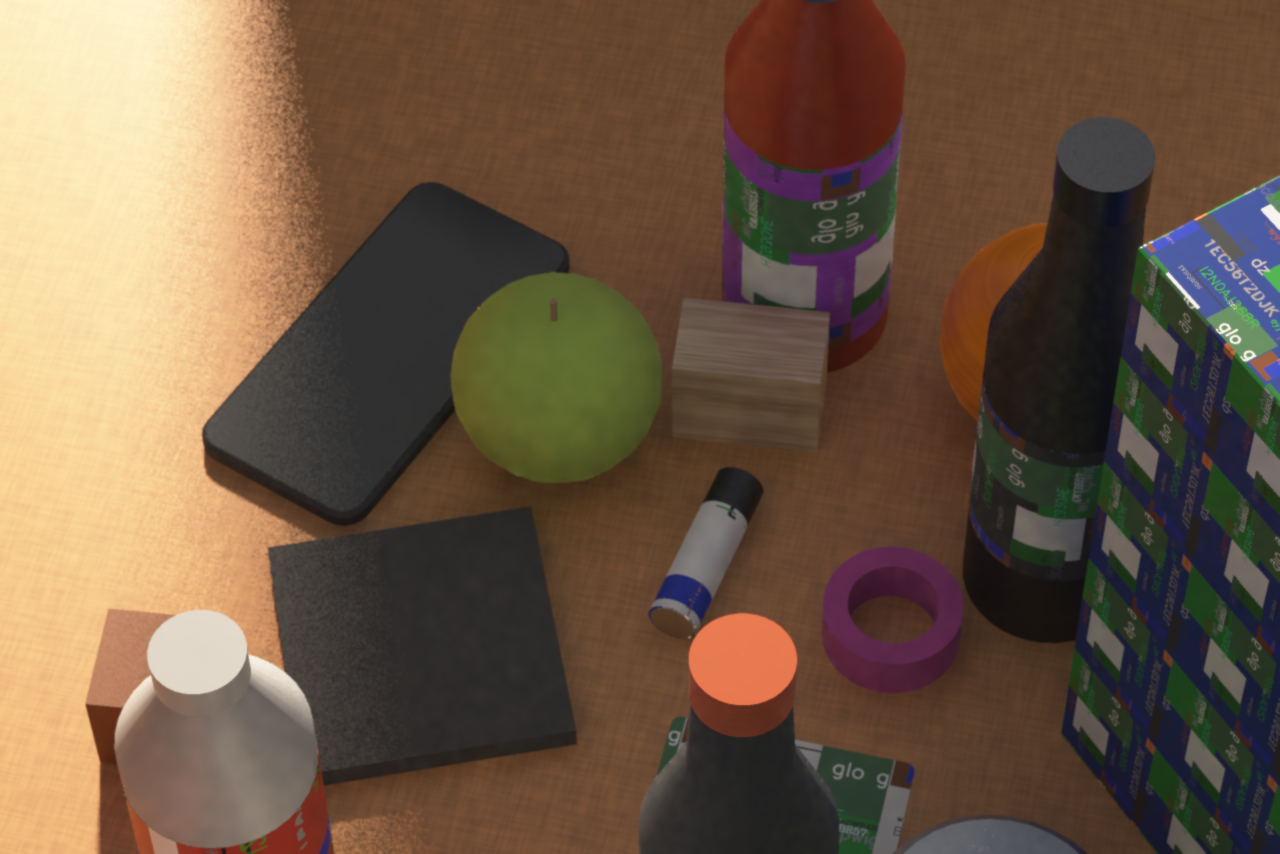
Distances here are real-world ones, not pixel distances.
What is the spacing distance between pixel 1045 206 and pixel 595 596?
24.7cm

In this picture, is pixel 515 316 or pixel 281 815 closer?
pixel 281 815

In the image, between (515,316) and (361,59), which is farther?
(361,59)

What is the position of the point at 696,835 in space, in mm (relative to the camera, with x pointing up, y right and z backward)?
(-118, 16, -1062)

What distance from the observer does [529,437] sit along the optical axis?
4.223 ft

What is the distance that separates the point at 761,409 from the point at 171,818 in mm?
300

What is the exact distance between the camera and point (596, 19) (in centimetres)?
146.6

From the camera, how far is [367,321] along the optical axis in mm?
1367

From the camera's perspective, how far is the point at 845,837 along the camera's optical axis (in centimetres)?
124.5

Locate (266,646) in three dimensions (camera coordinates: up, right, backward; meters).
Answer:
(-0.077, -0.132, -1.293)

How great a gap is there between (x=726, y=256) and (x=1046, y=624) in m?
0.18

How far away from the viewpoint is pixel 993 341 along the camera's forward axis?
1192 millimetres

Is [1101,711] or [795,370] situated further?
[795,370]

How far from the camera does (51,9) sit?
1.47 m

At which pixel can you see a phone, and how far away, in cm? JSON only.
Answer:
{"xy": [374, 355], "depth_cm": 135.8}

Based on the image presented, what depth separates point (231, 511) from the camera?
4.355ft

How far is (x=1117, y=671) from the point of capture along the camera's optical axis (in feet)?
3.94

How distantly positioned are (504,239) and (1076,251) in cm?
31.3
